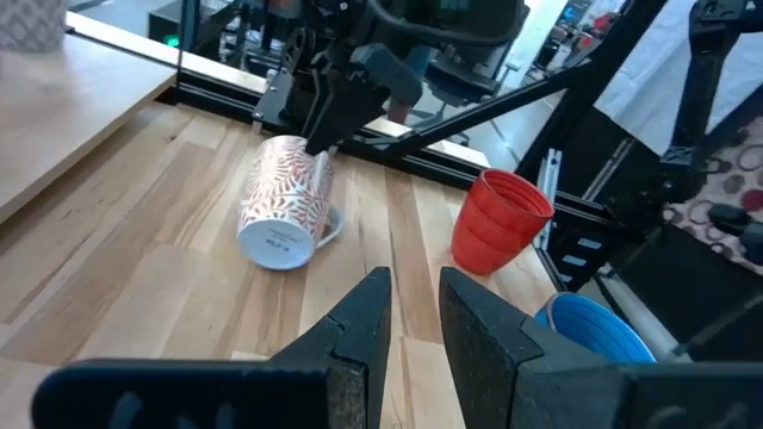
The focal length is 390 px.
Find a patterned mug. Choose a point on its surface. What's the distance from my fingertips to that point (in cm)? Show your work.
Where the fingertips would meet: pixel (420, 285), depth: about 11.0 cm
Patterned mug: pixel (287, 210), depth: about 30.4 cm
Forward = object depth - fingertip depth = 30.4 - 11.0 = 19.4 cm
Right of the fingertips: about -8.6 cm
Down from the fingertips: about -2.5 cm
Straight-line distance = sqrt(forward^2 + right^2 + down^2) = sqrt(19.4^2 + (-8.6)^2 + (-2.5)^2) = 21.4 cm
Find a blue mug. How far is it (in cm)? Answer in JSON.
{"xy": [574, 315], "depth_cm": 30.5}
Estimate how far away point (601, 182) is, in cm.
260.1
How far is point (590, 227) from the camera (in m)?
0.67
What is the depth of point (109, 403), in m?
0.04
